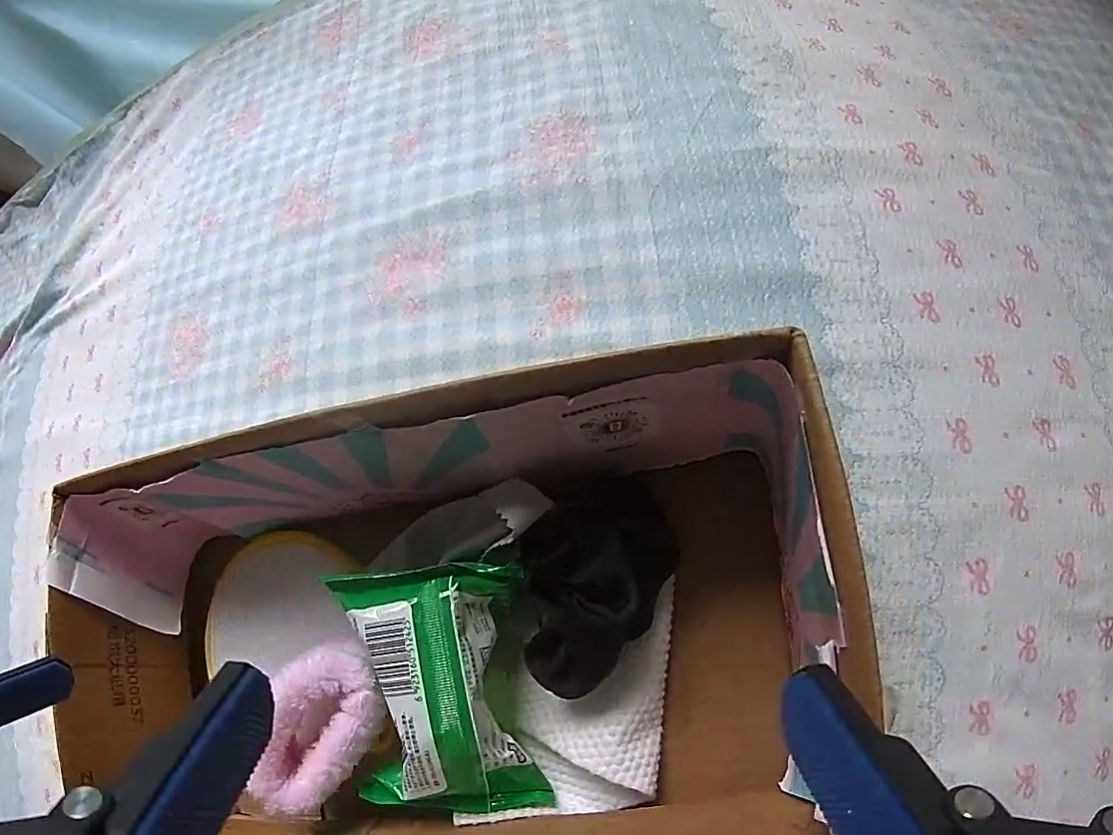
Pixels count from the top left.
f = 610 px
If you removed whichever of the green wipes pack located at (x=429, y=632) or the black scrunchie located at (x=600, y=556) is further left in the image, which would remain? the black scrunchie
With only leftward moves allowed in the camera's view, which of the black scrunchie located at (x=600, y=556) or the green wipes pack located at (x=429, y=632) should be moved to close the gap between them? the black scrunchie
